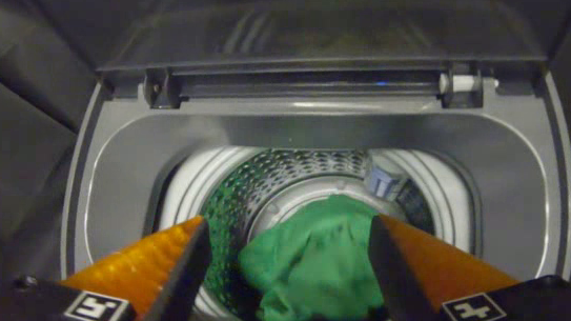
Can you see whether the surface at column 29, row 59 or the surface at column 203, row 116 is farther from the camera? The surface at column 29, row 59.
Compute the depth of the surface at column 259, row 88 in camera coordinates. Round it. Approximately 9 in.
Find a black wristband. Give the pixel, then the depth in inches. I can't tell, because I don't see any black wristband.
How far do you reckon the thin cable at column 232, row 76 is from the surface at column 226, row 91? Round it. I'd need a view that shows the thin cable, and this one doesn't.
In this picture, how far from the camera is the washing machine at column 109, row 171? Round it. The washing machine at column 109, row 171 sits about 10 in away.
